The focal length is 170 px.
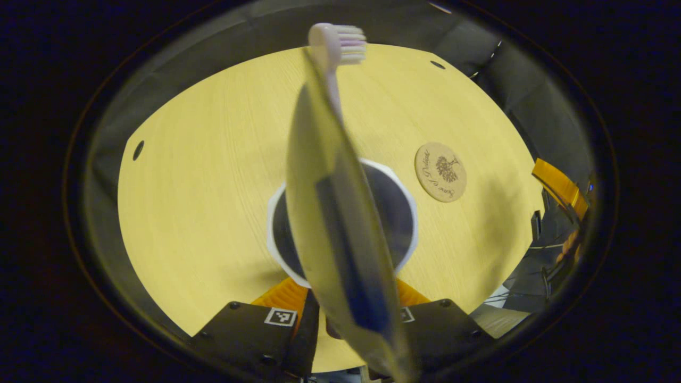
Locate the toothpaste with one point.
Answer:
(340,234)

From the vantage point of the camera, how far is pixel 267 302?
2.90 inches

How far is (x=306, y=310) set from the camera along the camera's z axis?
70 millimetres

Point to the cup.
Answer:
(276, 250)
